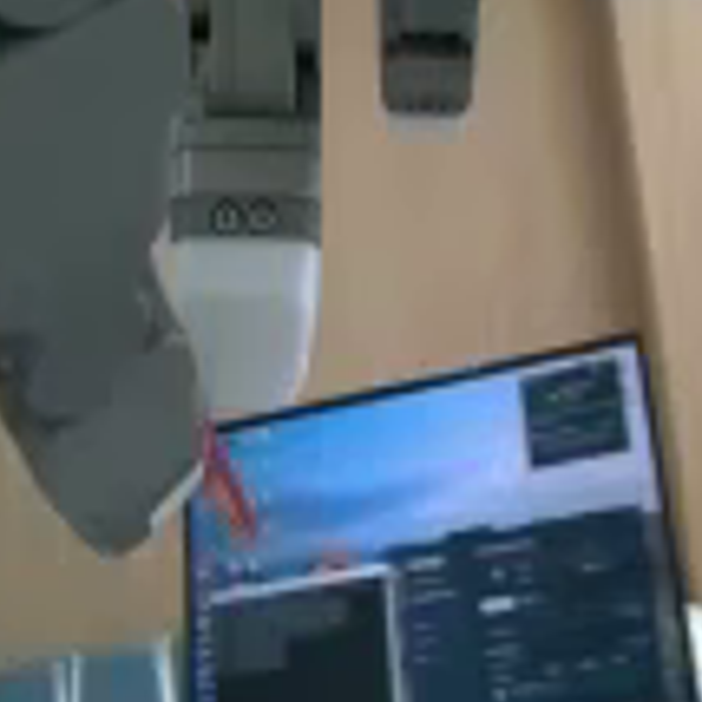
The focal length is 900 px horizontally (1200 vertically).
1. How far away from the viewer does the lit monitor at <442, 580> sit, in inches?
It's 38.9 in away.
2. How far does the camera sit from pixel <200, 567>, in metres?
Estimated at 1.067 m.
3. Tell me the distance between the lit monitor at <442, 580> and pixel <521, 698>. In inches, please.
Estimated: 4.8 in.
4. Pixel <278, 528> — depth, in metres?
The depth is 1.052 m.
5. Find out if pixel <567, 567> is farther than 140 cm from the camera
No.
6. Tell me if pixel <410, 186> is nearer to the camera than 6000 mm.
Yes.
